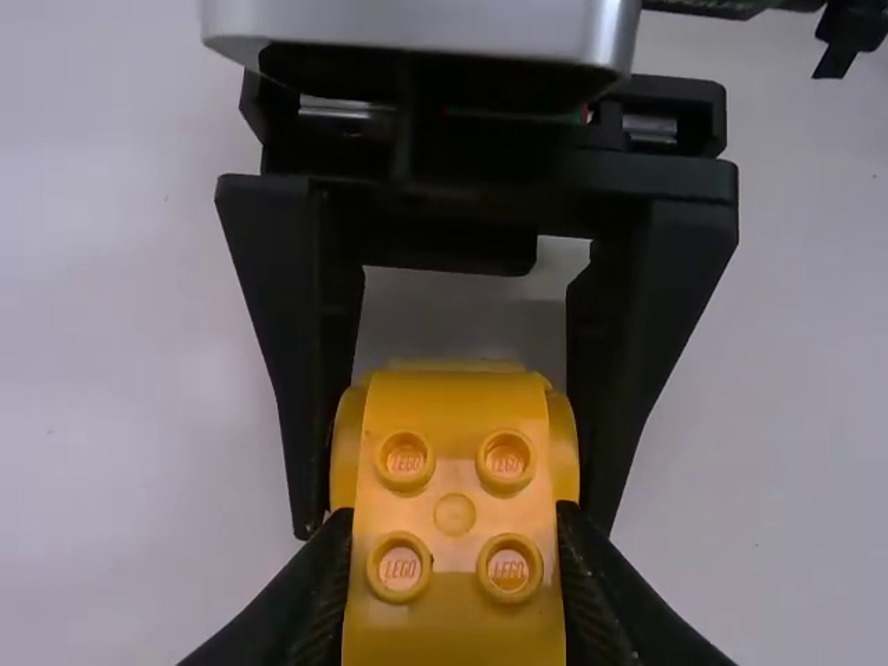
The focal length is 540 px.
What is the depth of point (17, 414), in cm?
15.2
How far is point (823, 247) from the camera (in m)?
0.195
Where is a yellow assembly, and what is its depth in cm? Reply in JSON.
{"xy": [454, 611], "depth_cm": 7.9}
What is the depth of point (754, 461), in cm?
15.1
